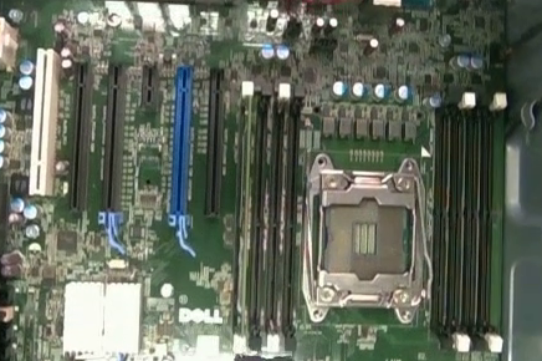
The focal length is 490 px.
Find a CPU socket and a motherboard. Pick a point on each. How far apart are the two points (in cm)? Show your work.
CPU socket: pixel (364, 243), depth: about 30.7 cm
Motherboard: pixel (265, 178), depth: about 30.6 cm
Difference in the image plane: about 7.4 cm
Depth difference = 30.7 - 30.6 = 0.1 cm
Distance = sqrt(difference in the image plane^2 + depth difference^2) = sqrt(7.4^2 + 0.1^2) = 7.4 cm
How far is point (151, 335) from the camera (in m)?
0.299
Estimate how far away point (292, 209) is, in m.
0.306
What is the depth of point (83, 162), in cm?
29.9
